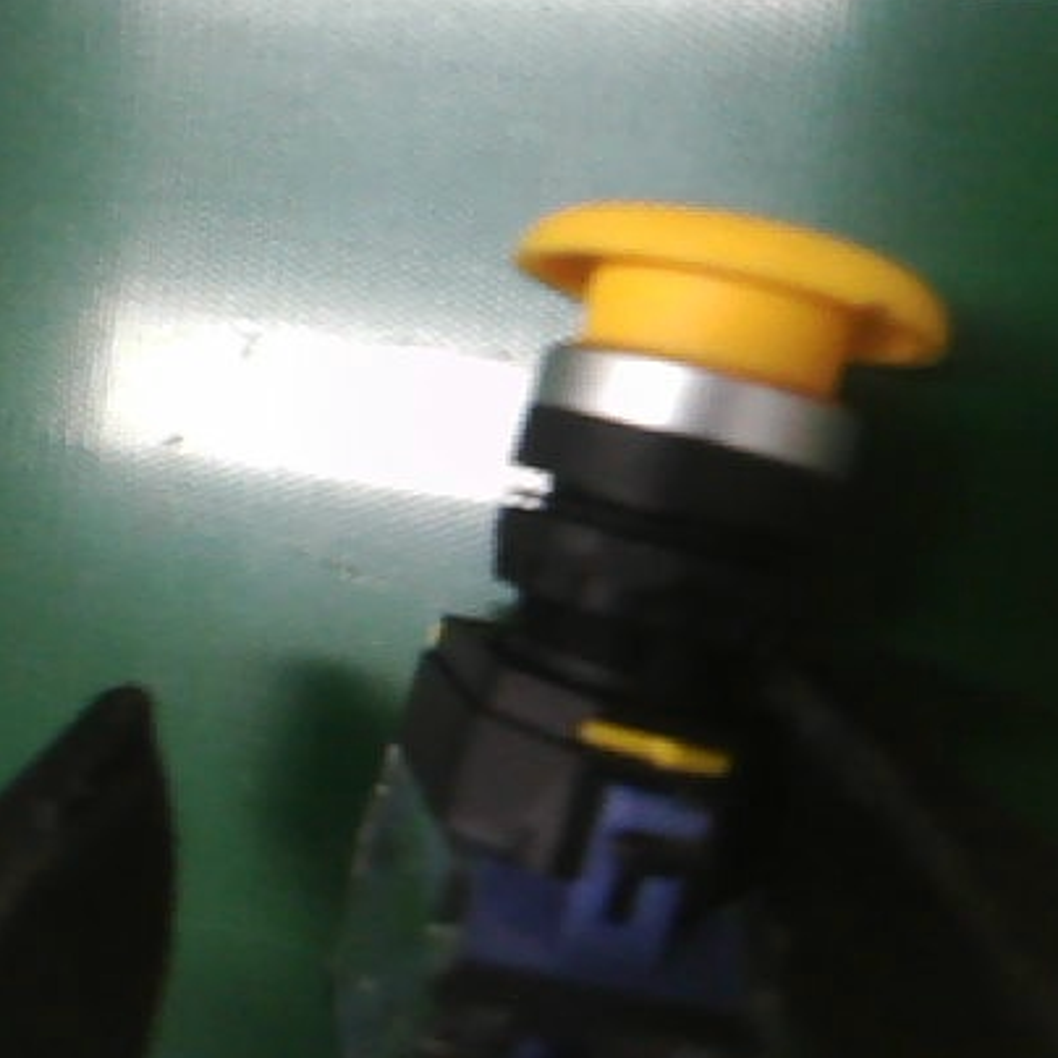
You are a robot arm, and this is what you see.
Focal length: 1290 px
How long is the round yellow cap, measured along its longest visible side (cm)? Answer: 3.6 centimetres.
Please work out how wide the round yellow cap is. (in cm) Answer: 1.2 centimetres.
